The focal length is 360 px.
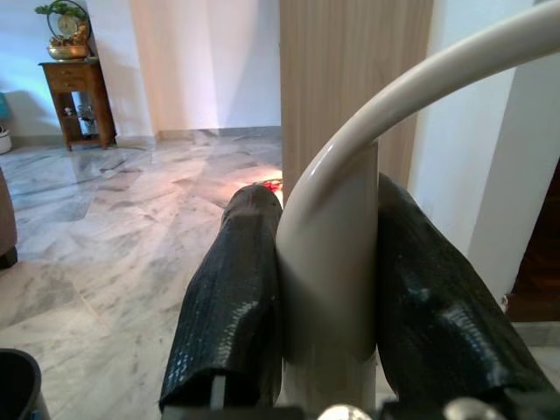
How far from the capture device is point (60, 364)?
101.2 centimetres

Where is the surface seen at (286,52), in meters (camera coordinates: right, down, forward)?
(0.024, -0.453, 1.044)

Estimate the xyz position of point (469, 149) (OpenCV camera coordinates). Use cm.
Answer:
(47.1, -13.8, 86.5)

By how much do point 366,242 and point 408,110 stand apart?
2.4 centimetres

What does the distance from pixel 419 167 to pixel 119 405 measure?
109.3cm

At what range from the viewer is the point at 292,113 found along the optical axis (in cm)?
113.2

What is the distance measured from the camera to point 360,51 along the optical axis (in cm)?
104.9

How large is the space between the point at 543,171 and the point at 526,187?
48 mm

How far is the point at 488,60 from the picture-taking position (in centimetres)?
6.8

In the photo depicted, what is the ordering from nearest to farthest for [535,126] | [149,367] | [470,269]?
1. [470,269]
2. [535,126]
3. [149,367]

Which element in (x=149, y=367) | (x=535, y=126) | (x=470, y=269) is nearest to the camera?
(x=470, y=269)

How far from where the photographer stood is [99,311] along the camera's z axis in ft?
3.93

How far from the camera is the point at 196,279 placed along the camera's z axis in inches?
2.50

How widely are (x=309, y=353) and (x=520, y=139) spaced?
0.90 meters

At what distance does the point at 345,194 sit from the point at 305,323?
0.089 feet

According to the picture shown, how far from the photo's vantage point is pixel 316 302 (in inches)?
2.64

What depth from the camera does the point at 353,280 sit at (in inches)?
2.59

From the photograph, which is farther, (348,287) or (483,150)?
(483,150)

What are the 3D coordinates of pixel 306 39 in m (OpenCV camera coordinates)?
(0.083, -0.484, 1.031)

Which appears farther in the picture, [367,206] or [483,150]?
[483,150]

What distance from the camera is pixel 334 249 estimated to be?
6.3 cm

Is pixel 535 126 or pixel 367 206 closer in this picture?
pixel 367 206
